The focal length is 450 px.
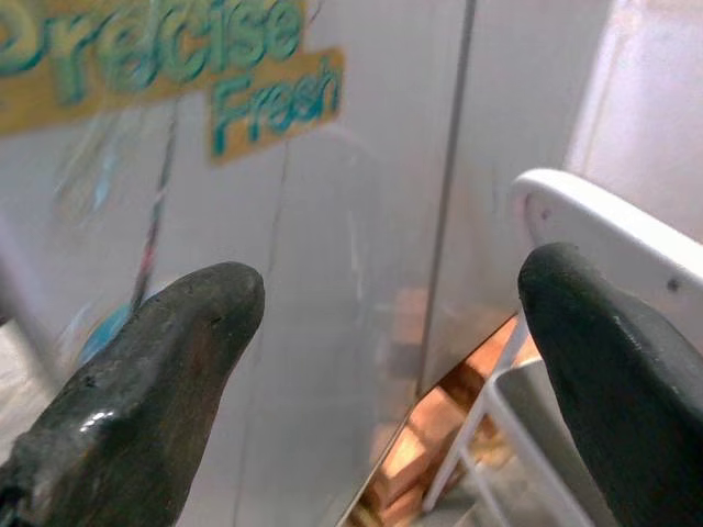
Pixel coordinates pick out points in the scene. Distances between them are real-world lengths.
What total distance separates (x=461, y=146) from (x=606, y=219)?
0.227m

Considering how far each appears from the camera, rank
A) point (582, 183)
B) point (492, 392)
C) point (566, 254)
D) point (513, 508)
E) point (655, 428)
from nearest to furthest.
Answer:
point (655, 428)
point (566, 254)
point (582, 183)
point (492, 392)
point (513, 508)

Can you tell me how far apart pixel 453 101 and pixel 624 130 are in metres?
0.432

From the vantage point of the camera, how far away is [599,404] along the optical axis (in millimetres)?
73

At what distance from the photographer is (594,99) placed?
29.16 inches

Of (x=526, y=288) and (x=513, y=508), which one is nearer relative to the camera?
(x=526, y=288)

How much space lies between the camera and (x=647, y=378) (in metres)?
0.062

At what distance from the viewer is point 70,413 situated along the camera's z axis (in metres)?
0.056

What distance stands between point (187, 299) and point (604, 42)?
831mm

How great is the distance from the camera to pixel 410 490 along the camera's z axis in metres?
0.801

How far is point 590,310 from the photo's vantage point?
0.075 meters

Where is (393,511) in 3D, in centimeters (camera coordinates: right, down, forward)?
(7.6, 45.0, 79.7)

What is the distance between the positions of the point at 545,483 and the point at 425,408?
13.07 inches

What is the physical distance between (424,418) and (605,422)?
2.568 feet

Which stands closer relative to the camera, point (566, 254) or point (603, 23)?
point (566, 254)

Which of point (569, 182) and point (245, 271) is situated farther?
point (569, 182)

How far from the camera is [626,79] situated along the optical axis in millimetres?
700

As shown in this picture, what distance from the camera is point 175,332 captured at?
0.224 ft

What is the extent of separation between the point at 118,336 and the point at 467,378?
34.49 inches

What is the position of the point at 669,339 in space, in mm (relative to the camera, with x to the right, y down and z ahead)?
(45, 11, 63)

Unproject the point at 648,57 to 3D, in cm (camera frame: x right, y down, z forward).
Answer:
(45.1, -30.9, 67.1)

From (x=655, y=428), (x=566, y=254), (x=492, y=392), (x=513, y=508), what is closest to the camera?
(x=655, y=428)

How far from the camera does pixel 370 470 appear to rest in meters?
0.784
